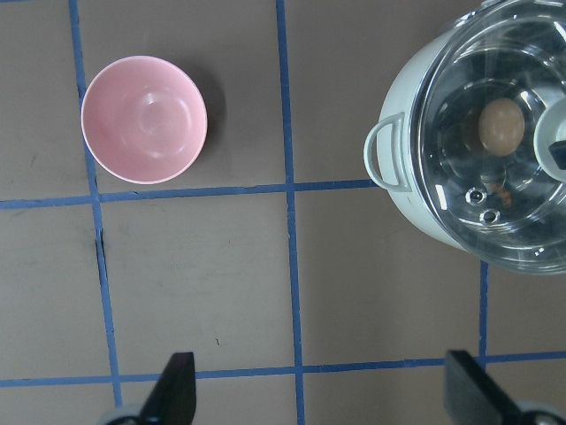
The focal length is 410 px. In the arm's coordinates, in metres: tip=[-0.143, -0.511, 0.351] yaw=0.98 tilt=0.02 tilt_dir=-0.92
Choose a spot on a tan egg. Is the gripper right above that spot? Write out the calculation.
Tan egg: at (501, 119)
Where the gripper would land: (297, 225)
Offset right in the image ≈ 0.209 m
Offset up in the image ≈ 0.119 m
Image right, in the arm's axes = (cos(yaw), sin(yaw)) = (cos(0.98), sin(0.98)) = (0.557, 0.830)
Image up, in the arm's axes = (-sin(yaw), cos(yaw)) = (-0.830, 0.557)
Move = offset right × image right + offset up × image up = 0.209 × (0.557, 0.830) + 0.119 × (-0.830, 0.557) = (0.018, 0.240) m
New position = tip + move = (-0.143, -0.511) + (0.018, 0.240) = (-0.125, -0.271) m
Length of the move = √(0.018² + 0.240²) = 0.241 m
Lined up (within 0.02 m)? 0.241 ≥ 0.02, so no
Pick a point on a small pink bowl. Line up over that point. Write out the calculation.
Small pink bowl: at (144, 111)
Where the gripper would land: (297, 225)
Offset right in the image ≈ -0.178 m
Offset up in the image ≈ 0.137 m
Image right, in the arm's axes = (cos(yaw), sin(yaw)) = (cos(0.98), sin(0.98)) = (0.557, 0.830)
Image up, in the arm's axes = (-sin(yaw), cos(yaw)) = (-0.830, 0.557)
Move = offset right × image right + offset up × image up = -0.178 × (0.557, 0.830) + 0.137 × (-0.830, 0.557) = (-0.213, -0.071) m
New position = tip + move = (-0.143, -0.511) + (-0.213, -0.071) = (-0.356, -0.582) m
Length of the move = √((-0.213)² + (-0.071)²) = 0.225 m
Lined up already (within 0.02 m)? 0.225 ≥ 0.02, so no
